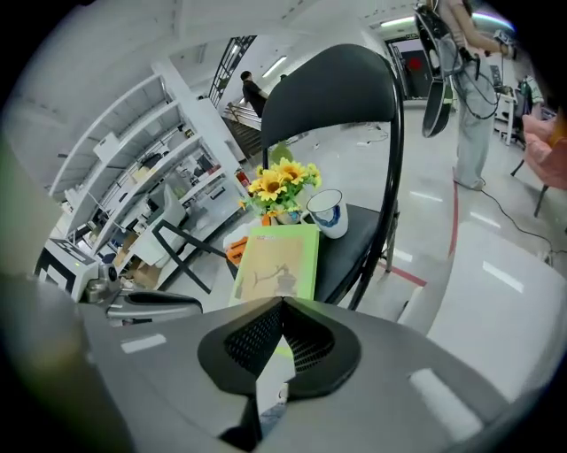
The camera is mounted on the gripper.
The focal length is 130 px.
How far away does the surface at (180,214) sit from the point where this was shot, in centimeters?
The camera is 83.8 cm from the surface at (180,214).
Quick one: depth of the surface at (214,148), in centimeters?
I'd say 142.2 cm.
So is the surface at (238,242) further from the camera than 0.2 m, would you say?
yes
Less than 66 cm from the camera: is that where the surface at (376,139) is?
no
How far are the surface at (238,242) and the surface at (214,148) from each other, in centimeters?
About 168.5 cm, straight-line.
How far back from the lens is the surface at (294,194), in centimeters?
About 31.4 cm from the camera.
